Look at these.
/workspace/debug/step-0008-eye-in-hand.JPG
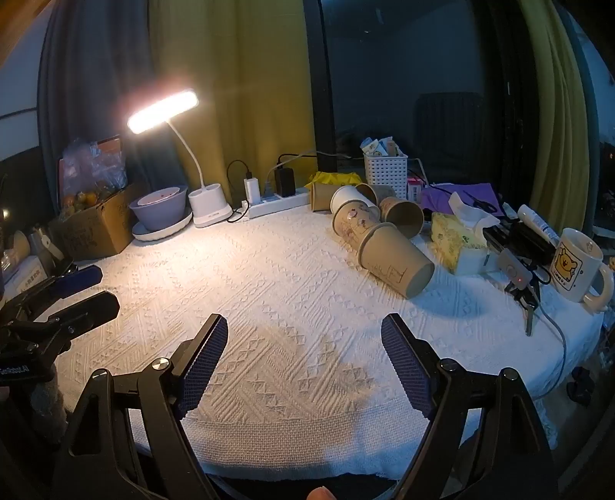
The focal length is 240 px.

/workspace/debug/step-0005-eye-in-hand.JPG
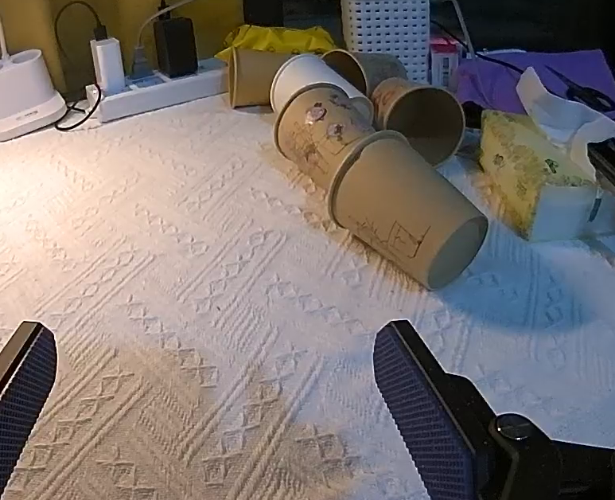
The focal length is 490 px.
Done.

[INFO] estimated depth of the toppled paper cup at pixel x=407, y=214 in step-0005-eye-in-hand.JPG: 27.3 centimetres.
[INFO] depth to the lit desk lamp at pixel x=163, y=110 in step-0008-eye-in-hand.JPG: 34.1 centimetres.
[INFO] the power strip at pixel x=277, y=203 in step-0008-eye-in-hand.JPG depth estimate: 56.2 centimetres.
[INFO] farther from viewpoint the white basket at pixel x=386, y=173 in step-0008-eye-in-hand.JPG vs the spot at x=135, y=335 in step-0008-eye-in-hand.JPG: The white basket at pixel x=386, y=173 in step-0008-eye-in-hand.JPG.
